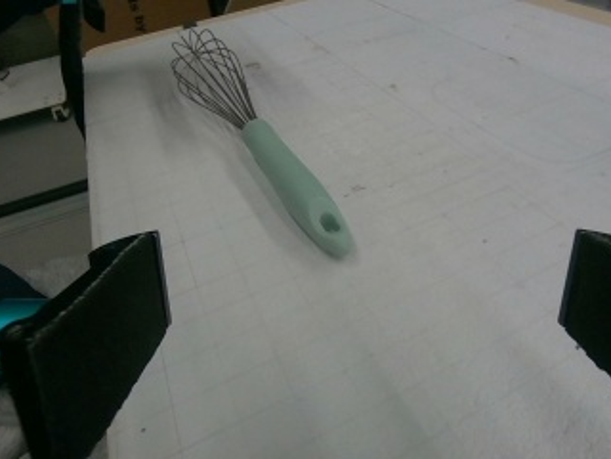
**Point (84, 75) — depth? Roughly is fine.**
Around 19 inches.

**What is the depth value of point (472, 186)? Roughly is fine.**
Maybe 10 inches.

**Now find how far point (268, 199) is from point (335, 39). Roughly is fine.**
approx 11 inches

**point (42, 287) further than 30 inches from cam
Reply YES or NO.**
NO.

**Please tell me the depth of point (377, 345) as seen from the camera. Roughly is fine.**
Approximately 7 inches.

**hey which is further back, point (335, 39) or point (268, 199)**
Point (335, 39), by depth.

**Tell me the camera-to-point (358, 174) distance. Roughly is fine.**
11 inches, roughly.

